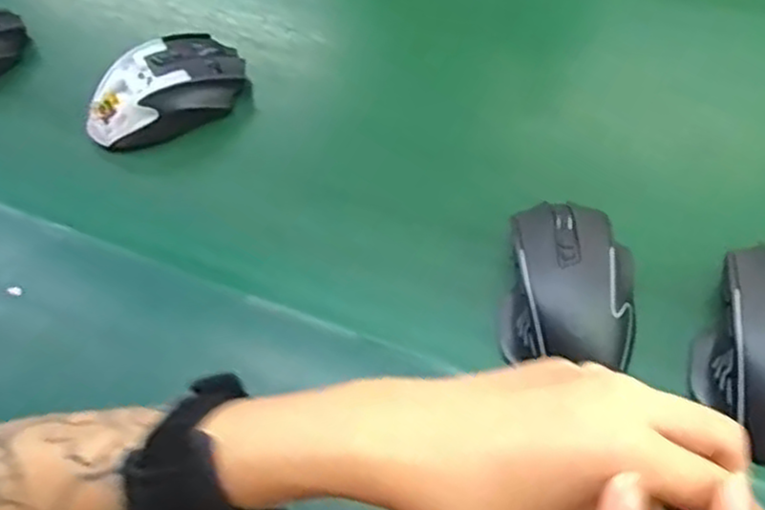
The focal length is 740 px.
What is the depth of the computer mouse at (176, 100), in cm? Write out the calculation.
Opposite edges: (86, 130), (244, 60)
Physical size ≈ 12.8 cm
Apparent size = √((244 − 86)² + (130 − 60)²) = 173 px
Depth = focal length × physical size / apparent size = 740 × 12.8 / 173 = 54.8 cm
